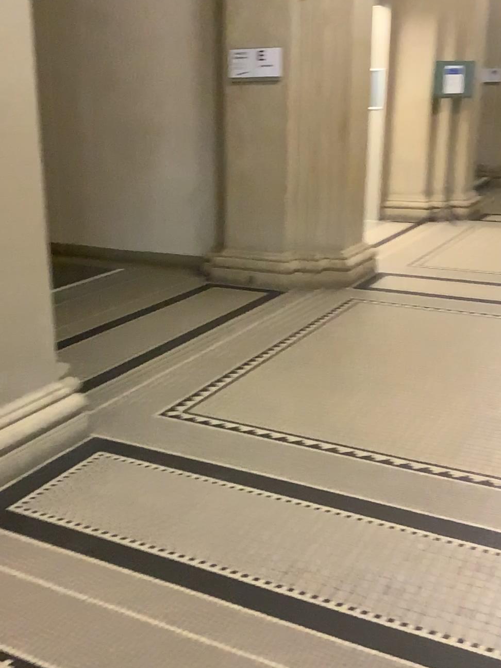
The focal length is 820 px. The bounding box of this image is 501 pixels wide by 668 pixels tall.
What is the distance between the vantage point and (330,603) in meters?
2.52

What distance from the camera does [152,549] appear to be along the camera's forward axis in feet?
9.21

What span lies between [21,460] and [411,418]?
71.5 inches

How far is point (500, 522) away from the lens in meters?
3.00

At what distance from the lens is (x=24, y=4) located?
3.08m

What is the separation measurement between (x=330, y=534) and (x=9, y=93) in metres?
2.02

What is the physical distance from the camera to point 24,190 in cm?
324

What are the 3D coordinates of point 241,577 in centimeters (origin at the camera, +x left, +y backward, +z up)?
(3, -266, -78)

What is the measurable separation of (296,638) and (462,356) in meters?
2.76

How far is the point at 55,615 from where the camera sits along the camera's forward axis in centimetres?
243

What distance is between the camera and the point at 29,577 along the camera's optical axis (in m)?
2.62

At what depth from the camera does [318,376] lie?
14.8ft

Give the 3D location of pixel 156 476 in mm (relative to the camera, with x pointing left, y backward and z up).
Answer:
(384, -3348, -582)

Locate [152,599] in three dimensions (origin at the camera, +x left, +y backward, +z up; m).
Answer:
(0.30, -2.52, -0.82)

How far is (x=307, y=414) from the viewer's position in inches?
157
